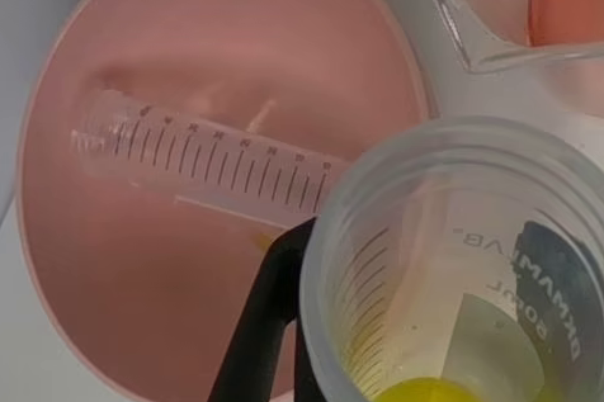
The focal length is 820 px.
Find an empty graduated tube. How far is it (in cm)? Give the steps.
Pixel: (211, 160)
Endpoints: (193, 203), (216, 124)
Apparent size = √((216 - 193)² + (203 - 124)²) = 82 px
True size ≈ 2.8 cm
Distance = focal length · true size / apparent size = 820 · 2.8 / 82 = 28.0 cm
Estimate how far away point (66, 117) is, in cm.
28.6
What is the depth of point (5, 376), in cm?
38.5
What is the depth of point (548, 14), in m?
0.28
